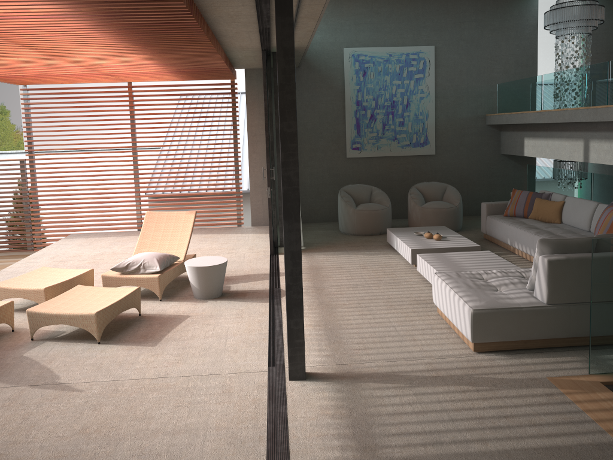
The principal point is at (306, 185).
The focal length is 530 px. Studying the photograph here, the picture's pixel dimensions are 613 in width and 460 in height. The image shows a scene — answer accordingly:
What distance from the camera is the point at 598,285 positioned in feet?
12.1

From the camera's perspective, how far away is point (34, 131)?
9756 millimetres

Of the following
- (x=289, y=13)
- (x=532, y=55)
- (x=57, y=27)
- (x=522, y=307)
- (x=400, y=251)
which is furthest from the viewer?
(x=532, y=55)

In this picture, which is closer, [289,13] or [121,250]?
[289,13]

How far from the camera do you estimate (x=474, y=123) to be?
1021cm

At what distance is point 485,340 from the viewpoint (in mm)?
4107

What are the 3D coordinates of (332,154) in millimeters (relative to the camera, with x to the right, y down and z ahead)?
(497, -598, 10095)

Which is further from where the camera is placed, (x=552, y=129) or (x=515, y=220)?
(x=552, y=129)

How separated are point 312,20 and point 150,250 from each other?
3.36 meters

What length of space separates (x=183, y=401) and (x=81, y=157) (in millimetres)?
7358

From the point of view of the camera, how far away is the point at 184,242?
651cm

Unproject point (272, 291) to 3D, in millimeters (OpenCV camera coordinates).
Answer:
(-386, 1185, 5925)

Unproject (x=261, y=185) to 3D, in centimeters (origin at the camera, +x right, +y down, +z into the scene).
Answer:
(-85, 1, 1007)

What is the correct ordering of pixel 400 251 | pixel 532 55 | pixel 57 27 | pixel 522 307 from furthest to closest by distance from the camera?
pixel 532 55, pixel 400 251, pixel 57 27, pixel 522 307

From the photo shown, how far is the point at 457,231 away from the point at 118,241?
5.79 m

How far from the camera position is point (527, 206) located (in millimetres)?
7678

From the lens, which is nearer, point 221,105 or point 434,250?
point 434,250

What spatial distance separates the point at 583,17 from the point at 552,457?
8.92m

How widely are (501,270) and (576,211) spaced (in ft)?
8.63

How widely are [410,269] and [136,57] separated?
435 cm

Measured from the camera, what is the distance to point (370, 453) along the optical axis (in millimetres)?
2926

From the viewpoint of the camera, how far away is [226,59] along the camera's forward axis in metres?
7.67

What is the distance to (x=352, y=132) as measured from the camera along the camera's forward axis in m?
10.1
